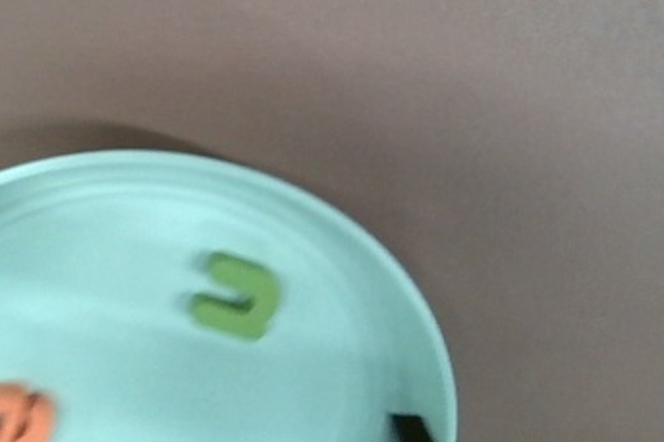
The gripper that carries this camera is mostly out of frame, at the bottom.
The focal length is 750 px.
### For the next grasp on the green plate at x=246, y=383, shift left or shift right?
right

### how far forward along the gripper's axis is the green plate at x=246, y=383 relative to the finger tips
7.7cm

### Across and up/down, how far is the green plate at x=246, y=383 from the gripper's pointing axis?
right by 1.3cm and down by 2.0cm

